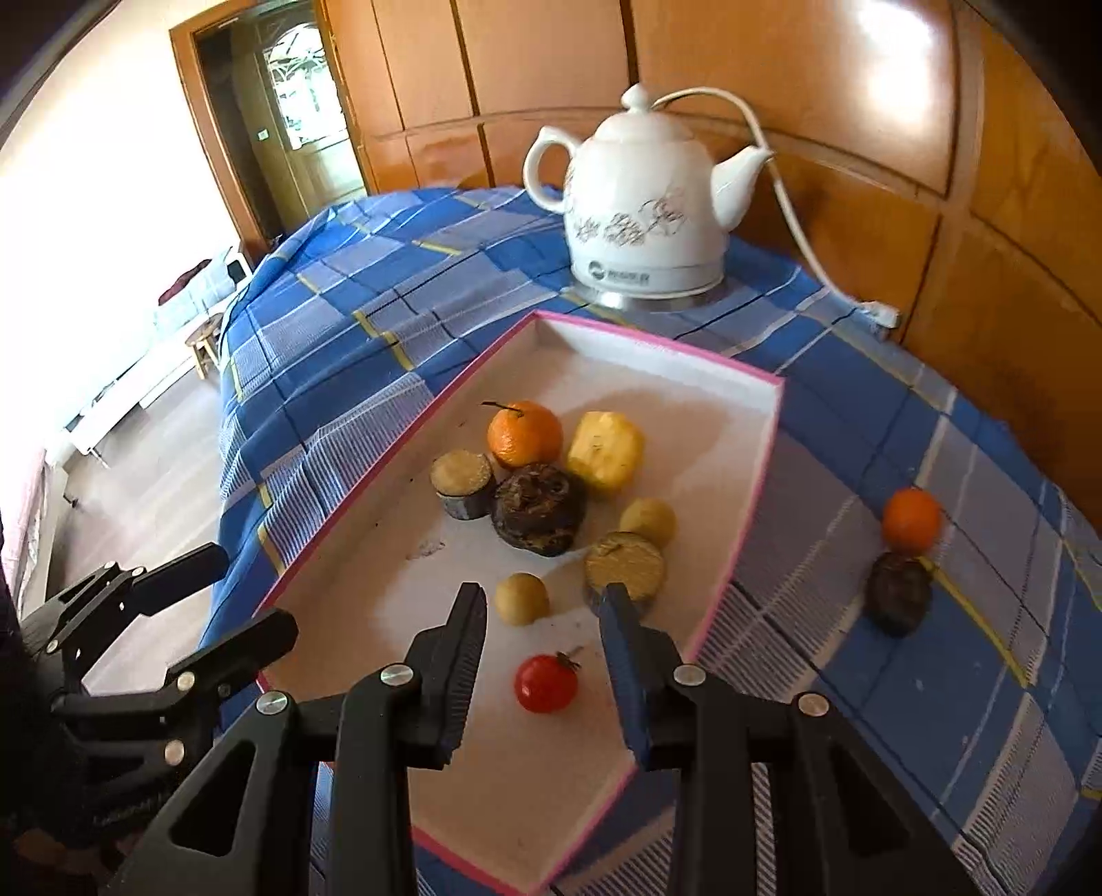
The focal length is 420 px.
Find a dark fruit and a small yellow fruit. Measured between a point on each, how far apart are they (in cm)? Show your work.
Dark fruit: at (537, 515), depth ≈ 19.9 cm
Small yellow fruit: at (606, 449), depth ≈ 21.7 cm
Offset across the image ≈ 4.8 cm
Depth offset = 21.7 - 19.9 = 1.8 cm
Total distance = sqrt(offset across the image^2 + depth offset^2) = sqrt(4.8^2 + 1.8^2) = 5.1 cm
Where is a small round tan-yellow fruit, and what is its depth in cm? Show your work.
Location: (522, 602)
Edge pixels: (497, 611), (545, 586)
Apparent size = sqrt((545 - 497)^2 + (611 - 586)^2) = 54 px
Physical size ≈ 2.5 cm
Depth = focal length * physical size / apparent size = 420 * 2.5 / 54 = 19.4 cm
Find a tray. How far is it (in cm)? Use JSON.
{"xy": [525, 785], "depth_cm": 14.7}
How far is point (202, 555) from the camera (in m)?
0.146
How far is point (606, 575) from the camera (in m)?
0.174
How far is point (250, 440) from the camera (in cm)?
28.3
